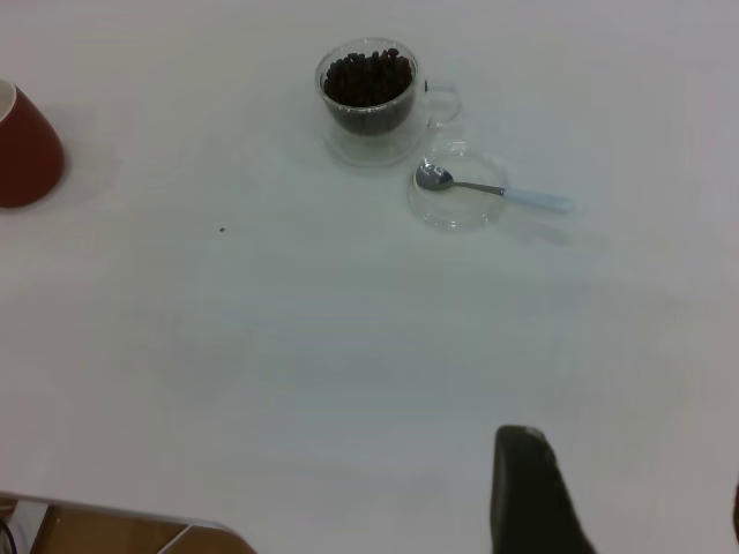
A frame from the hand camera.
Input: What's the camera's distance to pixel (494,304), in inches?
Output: The camera is 21.2 inches from pixel (494,304).
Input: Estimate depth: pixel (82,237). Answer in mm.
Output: Approximately 610 millimetres.
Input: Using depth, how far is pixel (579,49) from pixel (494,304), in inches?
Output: 11.6 inches or so.
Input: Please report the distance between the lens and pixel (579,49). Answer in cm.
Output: Around 67.4 centimetres.
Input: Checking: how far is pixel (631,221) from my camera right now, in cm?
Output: 56.7 centimetres, roughly.
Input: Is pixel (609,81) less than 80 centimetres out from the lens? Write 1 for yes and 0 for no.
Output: 1
